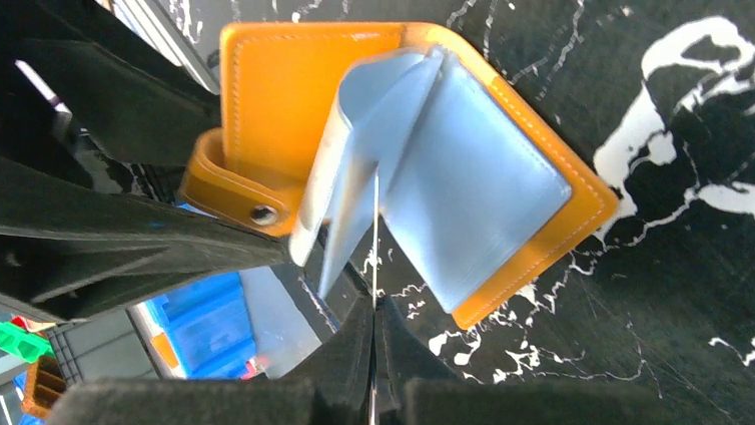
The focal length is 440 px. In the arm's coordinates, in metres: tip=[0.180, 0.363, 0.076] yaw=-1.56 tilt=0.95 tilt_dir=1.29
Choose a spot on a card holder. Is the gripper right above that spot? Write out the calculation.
Card holder: at (289, 60)
Where the gripper would land: (464, 252)
Offset right in the image ≈ -0.036 m
Offset up in the image ≈ 0.072 m
Image right, in the arm's axes = (cos(yaw), sin(yaw)) = (cos(-1.56), sin(-1.56)) = (0.011, -1.000)
Image up, in the arm's axes = (-sin(yaw), cos(yaw)) = (1.000, 0.011)
Move = offset right × image right + offset up × image up = -0.036 × (0.011, -1.000) + 0.072 × (1.000, 0.011) = (0.072, 0.037) m
Target = tip + move = (0.180, 0.363) + (0.072, 0.037) = (0.252, 0.400) m
Length of the move = √(0.072² + 0.037²) = 0.081 m
Lined up (within 0.02 m)? 0.081 ≥ 0.02, so no
